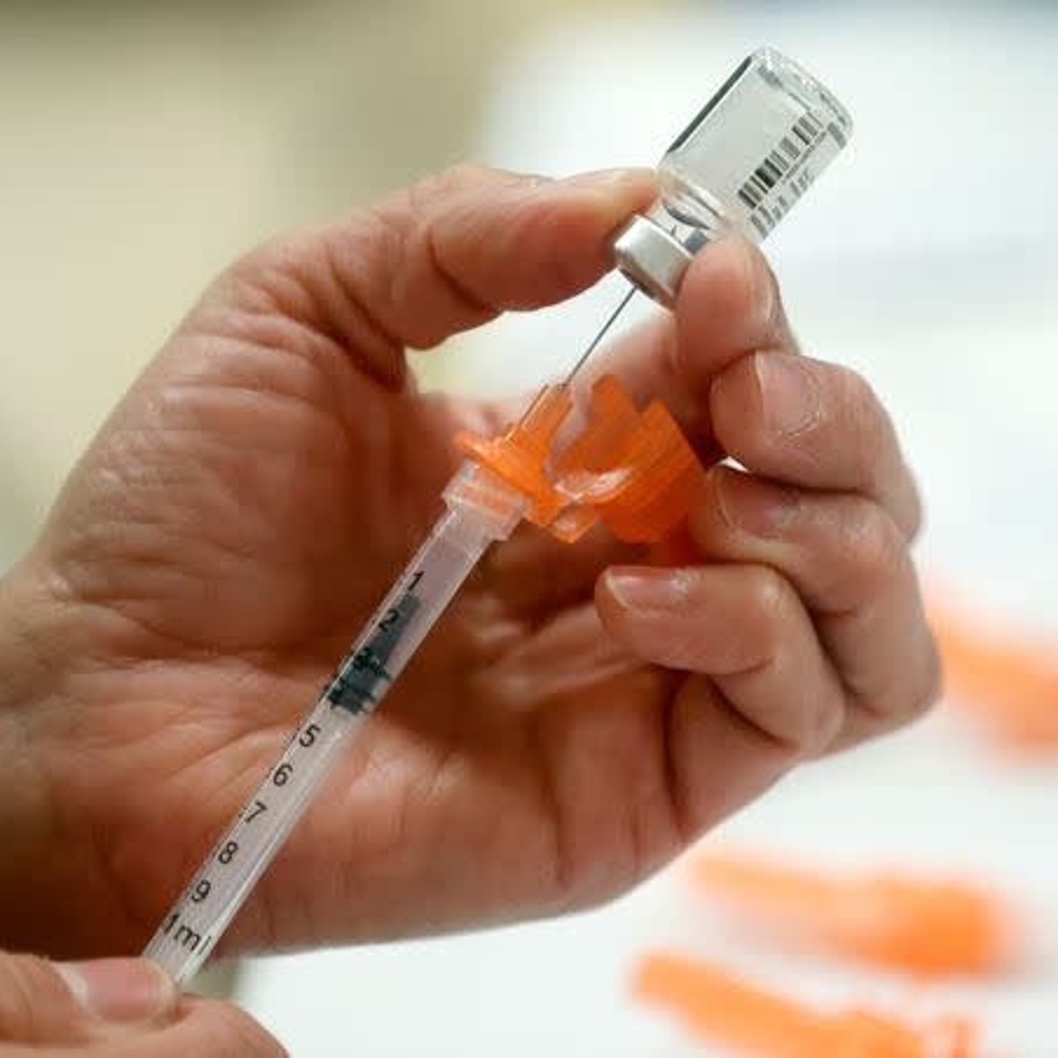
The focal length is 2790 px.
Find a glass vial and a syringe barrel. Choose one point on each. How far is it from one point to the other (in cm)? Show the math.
Glass vial: at (733, 169), depth: about 32.1 cm
Syringe barrel: at (335, 722), depth: about 34.9 cm
Gap in the image plane: about 8.2 cm
Depth gap = 34.9 - 32.1 = 2.8 cm
Straight-line distance = sqrt(gap in the image plane^2 + depth gap^2) = sqrt(8.2^2 + 2.8^2) = 8.7 cm
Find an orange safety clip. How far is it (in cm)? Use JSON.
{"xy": [864, 914], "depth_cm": 41.2}
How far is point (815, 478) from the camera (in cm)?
33.9
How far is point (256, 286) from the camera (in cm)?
36.7
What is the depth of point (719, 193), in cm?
32.3
